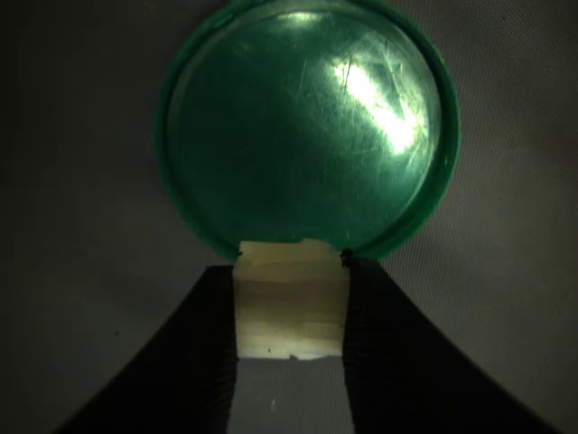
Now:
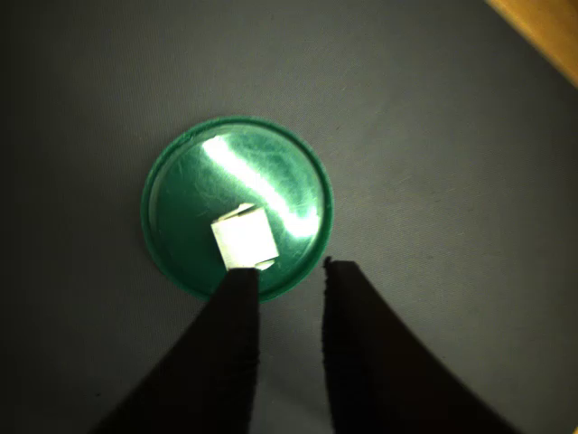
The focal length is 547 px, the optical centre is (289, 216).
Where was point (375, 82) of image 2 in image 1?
out of view
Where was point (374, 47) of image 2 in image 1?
out of view
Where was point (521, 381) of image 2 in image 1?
out of view
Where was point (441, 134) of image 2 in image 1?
out of view
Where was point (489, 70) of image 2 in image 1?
out of view
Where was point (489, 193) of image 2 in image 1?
out of view
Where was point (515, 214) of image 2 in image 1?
out of view
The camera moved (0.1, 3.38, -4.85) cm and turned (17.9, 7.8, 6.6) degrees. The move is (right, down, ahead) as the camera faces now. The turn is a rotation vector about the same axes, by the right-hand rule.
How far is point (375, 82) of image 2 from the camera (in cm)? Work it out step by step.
In image 1: out of view, so can't triangulate
Depth by eye: about 21.6 cm
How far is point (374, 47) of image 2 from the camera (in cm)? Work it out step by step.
In image 1: out of view, so can't triangulate
Depth by eye: about 21.3 cm
